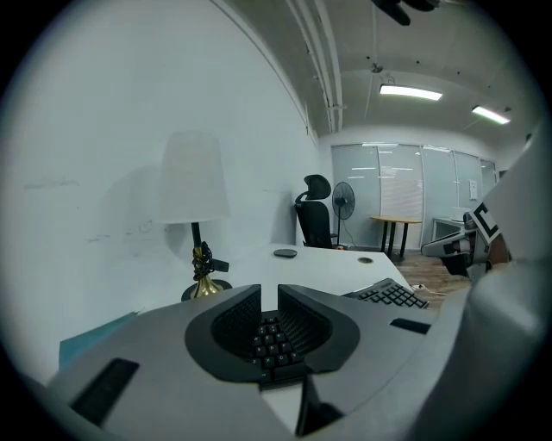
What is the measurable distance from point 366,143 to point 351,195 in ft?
4.628

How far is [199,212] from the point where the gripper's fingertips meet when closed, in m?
0.173

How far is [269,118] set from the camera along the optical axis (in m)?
0.720

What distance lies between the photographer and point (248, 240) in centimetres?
57.8

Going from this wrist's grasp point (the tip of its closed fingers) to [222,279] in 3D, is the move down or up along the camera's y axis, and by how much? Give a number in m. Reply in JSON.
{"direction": "down", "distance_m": 0.133}

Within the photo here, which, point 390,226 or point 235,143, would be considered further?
point 390,226

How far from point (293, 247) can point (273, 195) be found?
1.100 ft

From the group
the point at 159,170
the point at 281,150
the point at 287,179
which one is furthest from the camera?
the point at 287,179

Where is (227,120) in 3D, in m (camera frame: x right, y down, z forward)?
(-0.194, -0.398, 0.422)

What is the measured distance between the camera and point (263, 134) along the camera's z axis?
0.668 m

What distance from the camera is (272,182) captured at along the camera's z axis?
2.552ft

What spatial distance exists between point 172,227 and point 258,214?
1.343ft

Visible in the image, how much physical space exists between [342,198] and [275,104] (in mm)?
2381

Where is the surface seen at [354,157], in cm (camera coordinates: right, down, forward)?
(189.8, -152.7, 267.9)

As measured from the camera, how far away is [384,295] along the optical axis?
0.724 ft

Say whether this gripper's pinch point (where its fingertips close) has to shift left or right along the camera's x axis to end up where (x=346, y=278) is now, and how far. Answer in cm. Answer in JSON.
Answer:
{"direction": "right", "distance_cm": 21.1}

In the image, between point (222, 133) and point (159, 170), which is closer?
point (159, 170)

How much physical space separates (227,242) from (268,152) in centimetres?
57.2

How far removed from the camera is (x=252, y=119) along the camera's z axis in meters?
0.564

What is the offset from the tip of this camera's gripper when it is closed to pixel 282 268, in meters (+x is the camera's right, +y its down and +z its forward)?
(0.014, 0.121, 0.342)

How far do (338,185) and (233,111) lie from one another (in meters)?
2.672

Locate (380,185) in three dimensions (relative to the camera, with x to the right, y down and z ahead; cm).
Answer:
(242.9, -80.6, 249.2)

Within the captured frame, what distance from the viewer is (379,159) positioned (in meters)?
2.436

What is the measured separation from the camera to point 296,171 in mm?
1211

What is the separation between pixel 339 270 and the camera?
415 mm

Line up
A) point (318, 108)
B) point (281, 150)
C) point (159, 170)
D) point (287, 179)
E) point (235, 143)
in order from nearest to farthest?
point (159, 170), point (235, 143), point (281, 150), point (287, 179), point (318, 108)

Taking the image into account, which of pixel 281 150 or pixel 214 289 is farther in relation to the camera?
pixel 281 150
